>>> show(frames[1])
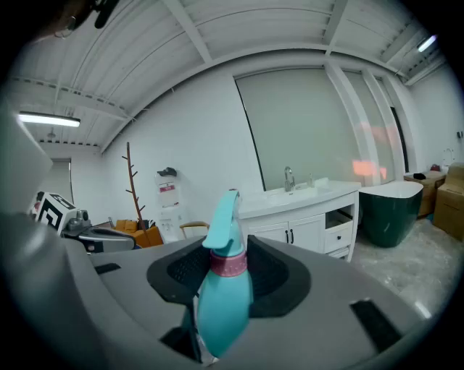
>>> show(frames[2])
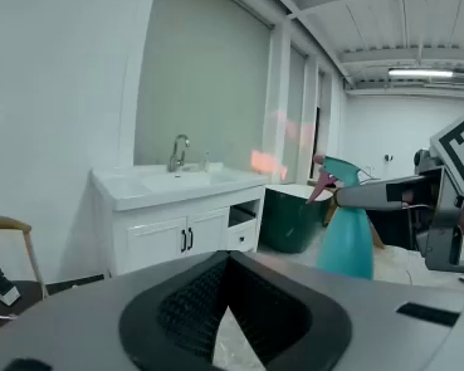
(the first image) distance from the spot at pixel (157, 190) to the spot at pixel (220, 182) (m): 0.82
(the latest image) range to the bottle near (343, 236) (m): 0.21
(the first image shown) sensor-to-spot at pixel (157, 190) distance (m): 1.23
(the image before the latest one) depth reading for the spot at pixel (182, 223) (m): 1.28
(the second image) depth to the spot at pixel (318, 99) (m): 3.62
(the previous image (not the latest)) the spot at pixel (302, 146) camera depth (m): 1.23
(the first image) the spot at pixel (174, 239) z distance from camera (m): 1.20
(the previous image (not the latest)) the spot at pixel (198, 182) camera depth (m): 1.37
